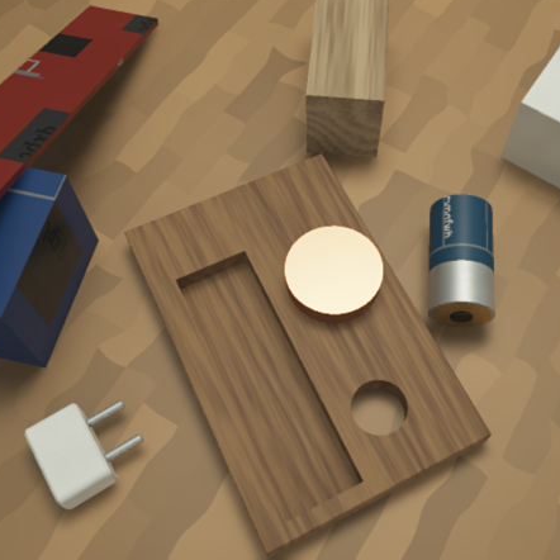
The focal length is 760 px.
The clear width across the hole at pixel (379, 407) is 3 cm.
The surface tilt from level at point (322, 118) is 90 degrees.
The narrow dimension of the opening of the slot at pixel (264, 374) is 4 cm.
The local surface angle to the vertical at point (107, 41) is 68 degrees.
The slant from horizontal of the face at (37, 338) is 90 degrees.
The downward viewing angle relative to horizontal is 64 degrees.
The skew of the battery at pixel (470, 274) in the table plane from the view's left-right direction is 84 degrees.
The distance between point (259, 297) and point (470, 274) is 11 cm.
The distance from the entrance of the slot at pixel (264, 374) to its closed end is 1 cm.
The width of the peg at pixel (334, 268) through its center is 5 cm.
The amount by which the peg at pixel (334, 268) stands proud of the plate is 1 cm.
